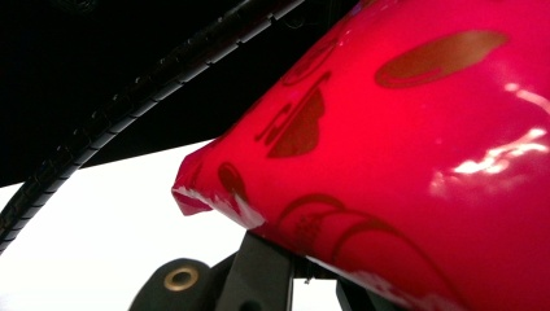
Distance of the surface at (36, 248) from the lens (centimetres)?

approximately 25.1 centimetres

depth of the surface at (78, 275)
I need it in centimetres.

approximately 22.3 centimetres

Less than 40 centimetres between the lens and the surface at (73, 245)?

yes

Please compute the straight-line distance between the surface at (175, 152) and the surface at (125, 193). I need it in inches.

approximately 4.9 inches

